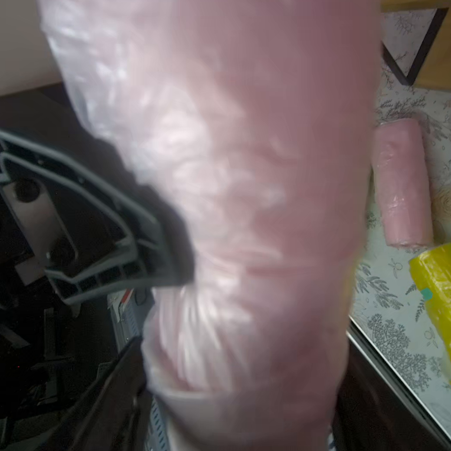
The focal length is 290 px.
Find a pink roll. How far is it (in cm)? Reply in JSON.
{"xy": [399, 163], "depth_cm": 34.3}
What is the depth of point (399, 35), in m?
0.42
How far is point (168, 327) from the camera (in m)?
0.07
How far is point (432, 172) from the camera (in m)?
0.36
